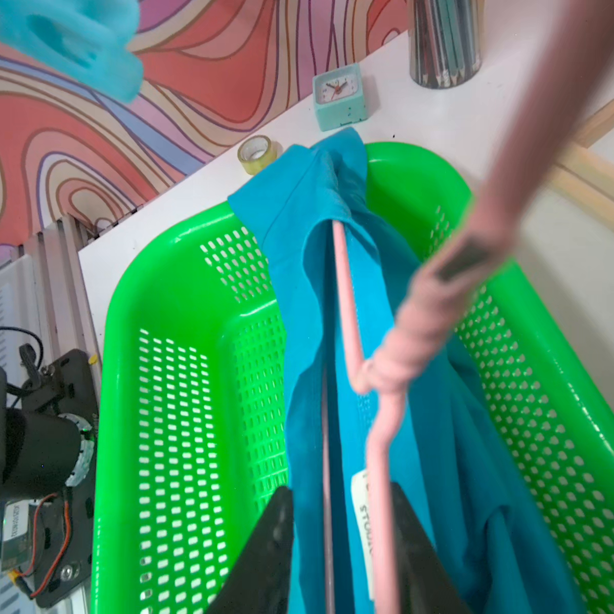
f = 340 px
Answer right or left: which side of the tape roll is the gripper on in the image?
Right

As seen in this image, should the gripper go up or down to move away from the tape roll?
Down

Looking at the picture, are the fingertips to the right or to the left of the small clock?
Right

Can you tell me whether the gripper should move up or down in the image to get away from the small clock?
Down

